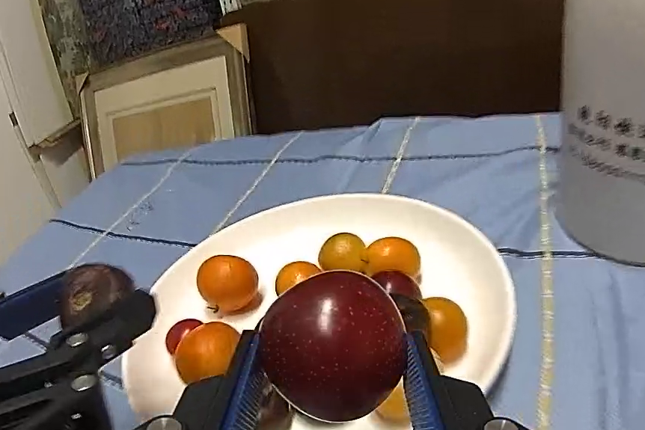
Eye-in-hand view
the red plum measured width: 0.038m.
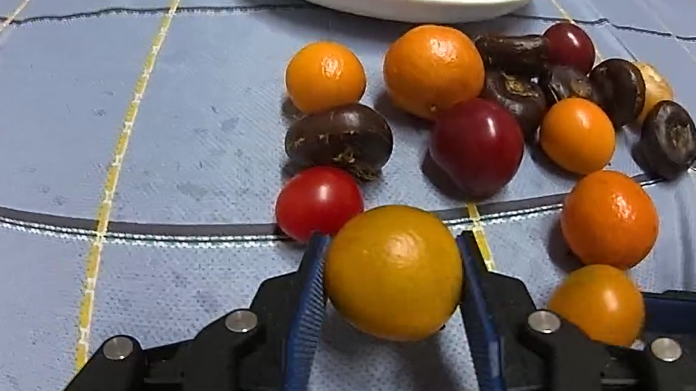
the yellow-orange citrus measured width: 0.035m.
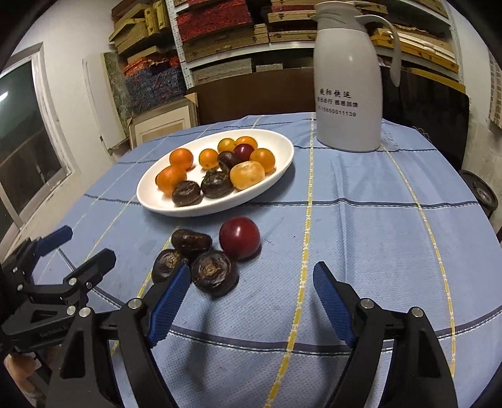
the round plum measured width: 0.037m.
